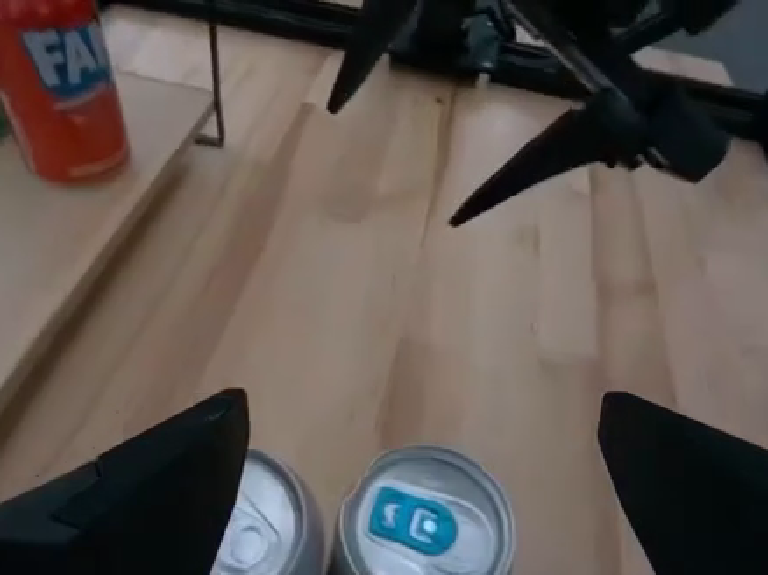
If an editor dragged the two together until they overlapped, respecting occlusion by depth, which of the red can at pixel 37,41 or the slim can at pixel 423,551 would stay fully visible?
The slim can.
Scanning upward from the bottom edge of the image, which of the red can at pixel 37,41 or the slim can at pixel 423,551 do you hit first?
The slim can.
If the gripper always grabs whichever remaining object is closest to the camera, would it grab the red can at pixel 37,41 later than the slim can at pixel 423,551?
Yes.
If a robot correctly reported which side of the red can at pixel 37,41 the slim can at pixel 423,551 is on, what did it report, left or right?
Right.
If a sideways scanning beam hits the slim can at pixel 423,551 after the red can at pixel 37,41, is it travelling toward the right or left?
Right.
